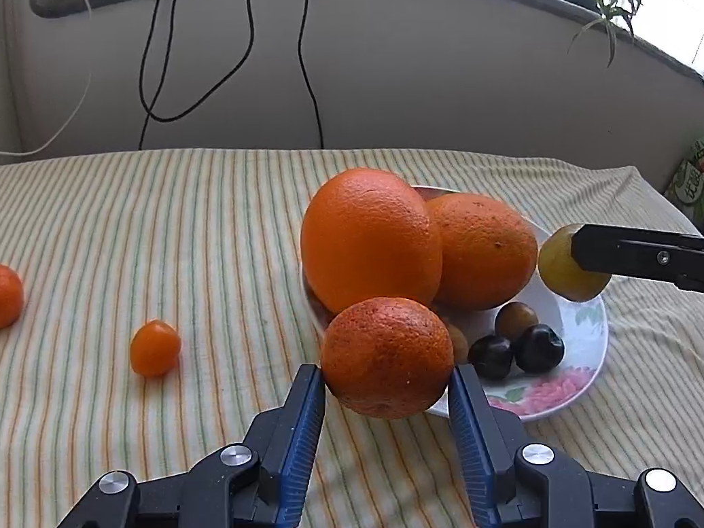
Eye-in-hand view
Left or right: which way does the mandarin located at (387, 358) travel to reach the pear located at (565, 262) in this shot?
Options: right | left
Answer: right
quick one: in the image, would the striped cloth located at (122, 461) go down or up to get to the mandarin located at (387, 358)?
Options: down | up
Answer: up
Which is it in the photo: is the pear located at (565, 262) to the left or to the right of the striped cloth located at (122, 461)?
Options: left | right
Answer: right
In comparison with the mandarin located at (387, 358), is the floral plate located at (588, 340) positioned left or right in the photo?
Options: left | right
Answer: right
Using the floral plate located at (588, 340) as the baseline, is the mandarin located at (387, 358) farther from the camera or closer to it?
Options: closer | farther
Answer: closer
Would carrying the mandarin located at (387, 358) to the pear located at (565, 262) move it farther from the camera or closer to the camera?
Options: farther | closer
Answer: farther
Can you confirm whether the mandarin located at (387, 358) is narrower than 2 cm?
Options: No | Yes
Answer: No
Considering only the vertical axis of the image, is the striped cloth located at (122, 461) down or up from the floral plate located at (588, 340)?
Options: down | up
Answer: down
